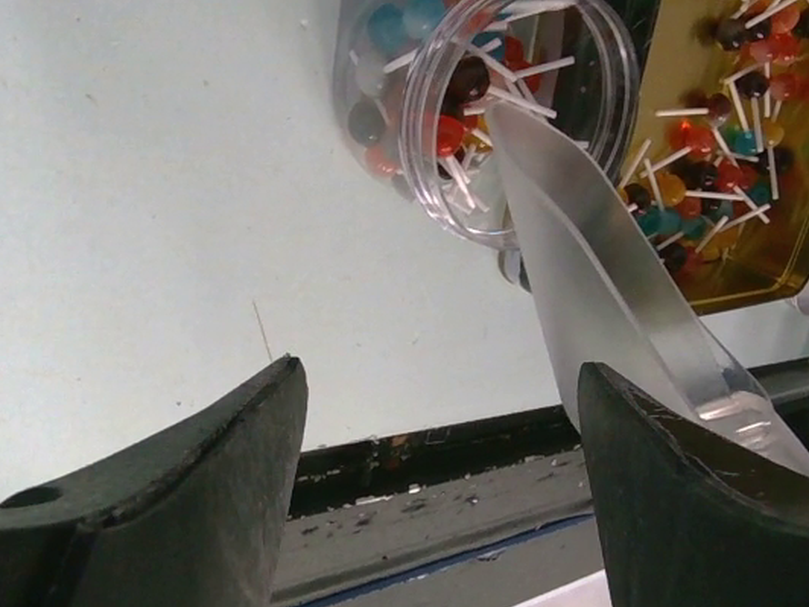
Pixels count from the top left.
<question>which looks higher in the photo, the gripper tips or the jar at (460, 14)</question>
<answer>the jar at (460, 14)</answer>
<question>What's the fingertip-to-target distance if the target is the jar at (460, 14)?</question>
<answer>0.102 m</answer>
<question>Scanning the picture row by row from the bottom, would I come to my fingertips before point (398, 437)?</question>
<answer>no</answer>
